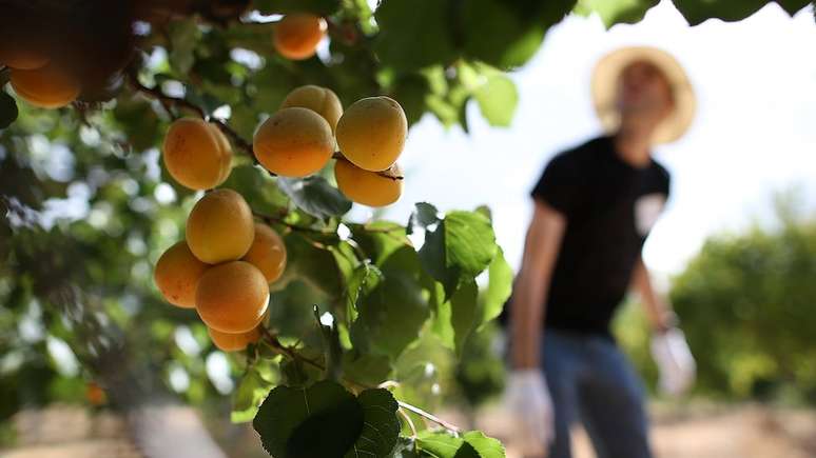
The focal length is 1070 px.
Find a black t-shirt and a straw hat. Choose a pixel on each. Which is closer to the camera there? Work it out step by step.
Black t-shirt: at (598, 230), depth ≈ 322.4 cm
Straw hat: at (666, 67), depth ≈ 364.0 cm
Compare the depths: 322.4 < 364.0
Answer: black t-shirt
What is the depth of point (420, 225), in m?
1.84
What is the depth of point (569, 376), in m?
3.07
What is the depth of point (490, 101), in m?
2.29
